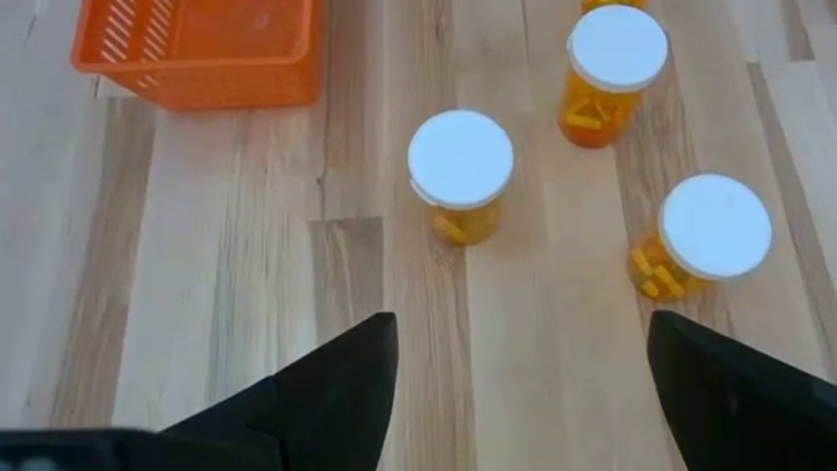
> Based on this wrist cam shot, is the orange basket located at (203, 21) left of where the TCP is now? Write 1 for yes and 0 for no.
1
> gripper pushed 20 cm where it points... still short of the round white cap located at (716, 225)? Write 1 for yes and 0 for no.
0
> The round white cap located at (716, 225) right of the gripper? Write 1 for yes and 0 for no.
1
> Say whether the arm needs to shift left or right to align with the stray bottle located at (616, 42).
right
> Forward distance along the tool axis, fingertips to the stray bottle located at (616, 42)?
~16.3 cm
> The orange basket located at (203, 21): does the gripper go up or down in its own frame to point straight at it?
up
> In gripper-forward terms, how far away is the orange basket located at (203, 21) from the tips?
~25.0 cm
